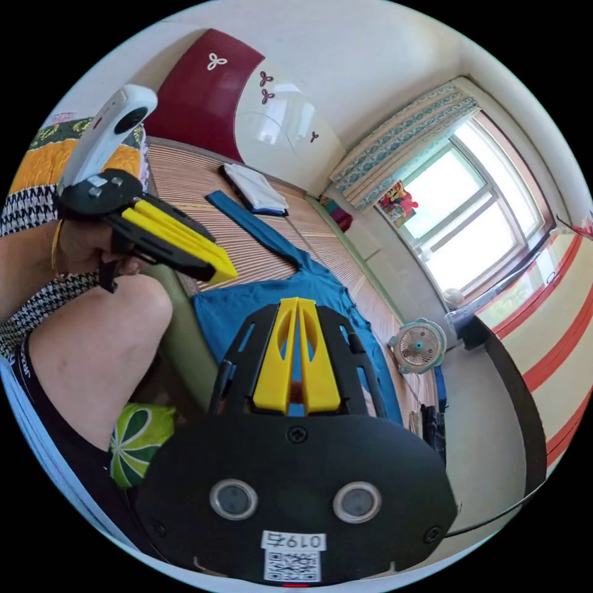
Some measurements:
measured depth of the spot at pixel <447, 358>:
168 cm
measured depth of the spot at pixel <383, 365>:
84 cm
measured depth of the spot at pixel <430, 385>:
130 cm
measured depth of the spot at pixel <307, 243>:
106 cm
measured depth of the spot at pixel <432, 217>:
169 cm
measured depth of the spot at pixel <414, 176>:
161 cm
